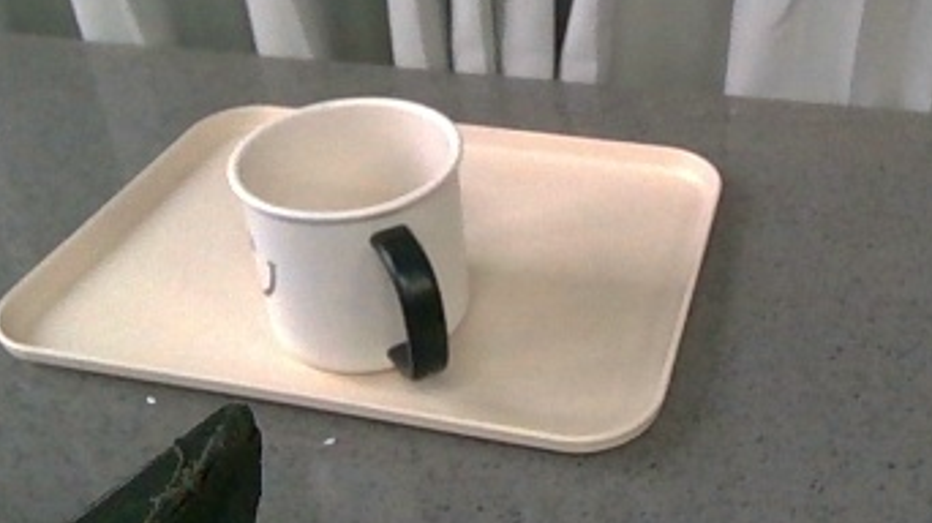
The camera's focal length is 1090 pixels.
Q1. width of the mug less than 0.039 meters? True or false?
A1. false

Q2. How should the mug located at column 344, row 183 be displaced, using the camera's left/right, up/down and forward/back directions, so that it sits where the handle located at column 423, row 350 is? Give it in m.
A2. 0.049 meters right / 0.066 meters down / 0.070 meters back

